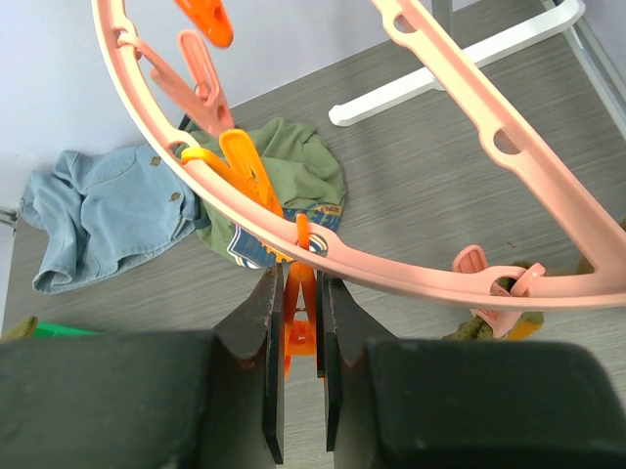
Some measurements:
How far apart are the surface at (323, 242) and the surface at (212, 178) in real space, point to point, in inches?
1.8 inches
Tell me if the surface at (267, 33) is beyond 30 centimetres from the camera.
yes
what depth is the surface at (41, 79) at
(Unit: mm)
596 millimetres
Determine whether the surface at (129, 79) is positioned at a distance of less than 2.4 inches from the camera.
no
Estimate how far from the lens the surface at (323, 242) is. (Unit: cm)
13.4 centimetres
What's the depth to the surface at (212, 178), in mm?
137 millimetres
